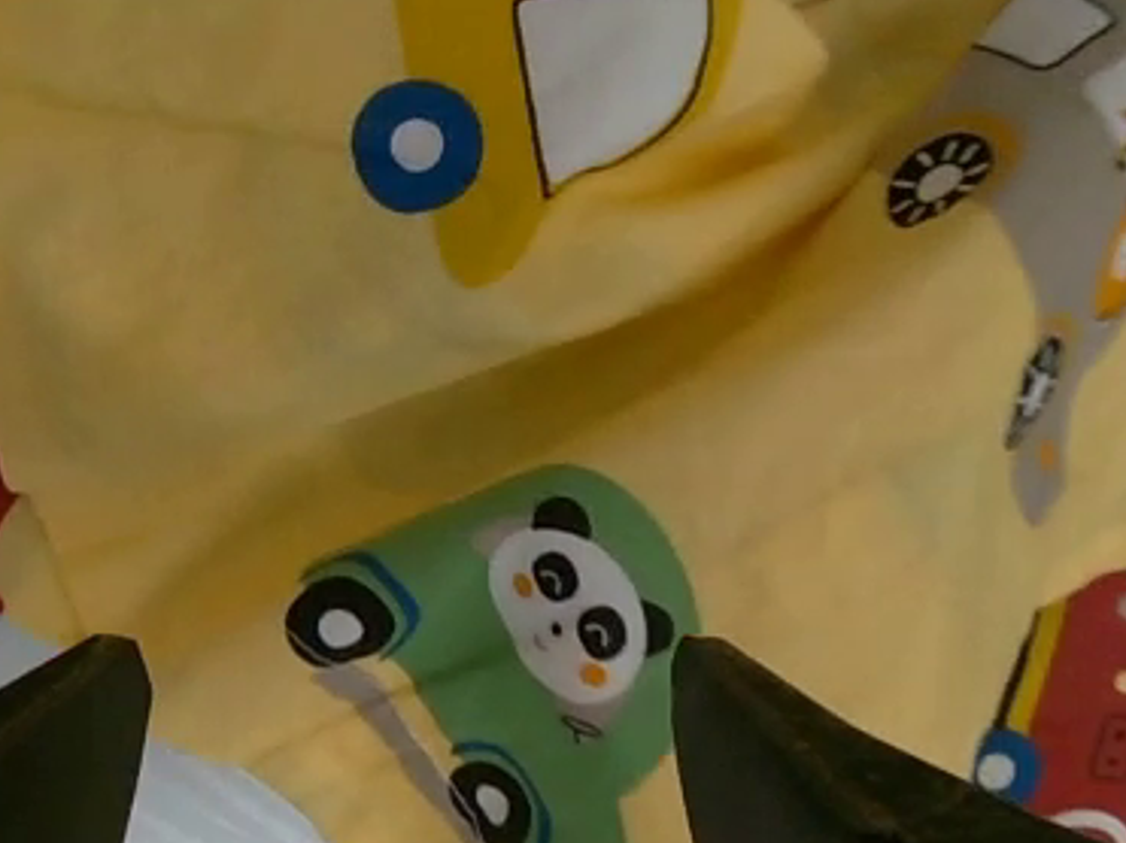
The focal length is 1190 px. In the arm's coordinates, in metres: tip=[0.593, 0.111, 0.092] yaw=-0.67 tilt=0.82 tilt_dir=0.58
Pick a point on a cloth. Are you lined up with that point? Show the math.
Cloth: pixel (490, 253)
Going straight down, the gripper lands at: (331, 606)
Error right in the picture ≈ 0.019 m
Error up in the picture ≈ 0.053 m
Picture right, in the arm's axes = (cos(yaw), sin(yaw)) = (cos(-0.67), sin(-0.67)) = (0.784, -0.621)
Picture up, in the arm's axes = (-sin(yaw), cos(yaw)) = (0.621, 0.784)
Move = error right × picture right + error up × picture up = 0.019 × (0.784, -0.621) + 0.053 × (0.621, 0.784) = (0.048, 0.030) m
New position = tip + move = (0.593, 0.111) + (0.048, 0.030) = (0.641, 0.141) m
Distance to move = √(0.048² + 0.030²) = 0.057 m
Lined up (within 0.02 m)? 0.057 ≥ 0.02, so no
